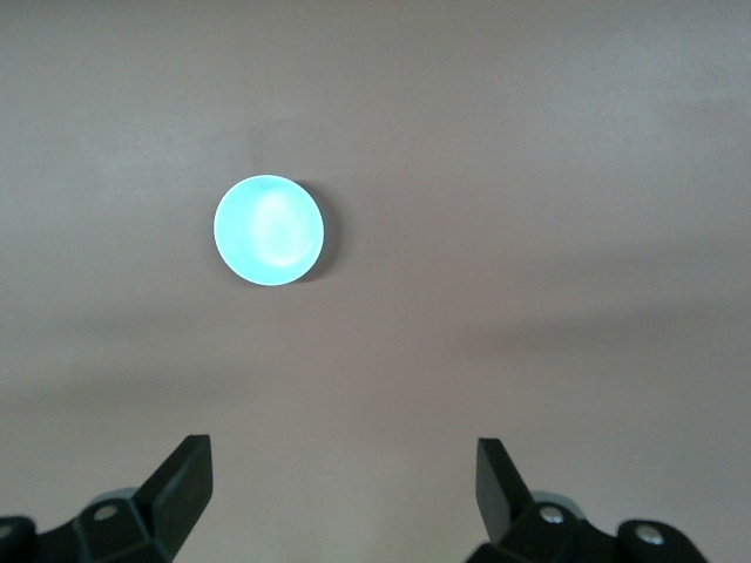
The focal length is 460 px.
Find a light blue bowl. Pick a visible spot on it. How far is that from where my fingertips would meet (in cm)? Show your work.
Where the fingertips would meet: pixel (348, 448), depth ≈ 16.4 cm
Light blue bowl: pixel (266, 219), depth ≈ 52.7 cm
Ahead = object depth - fingertip depth = 52.7 - 16.4 = 36.3 cm
Right of the fingertips ≈ -11.9 cm
Down from the fingertips ≈ -13.3 cm
Total distance = sqrt(ahead^2 + right^2 + down^2) = sqrt(36.3^2 + (-11.9)^2 + (-13.3)^2) = 40.4 cm
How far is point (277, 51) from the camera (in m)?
0.493
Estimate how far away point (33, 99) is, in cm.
51.2
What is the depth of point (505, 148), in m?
0.506
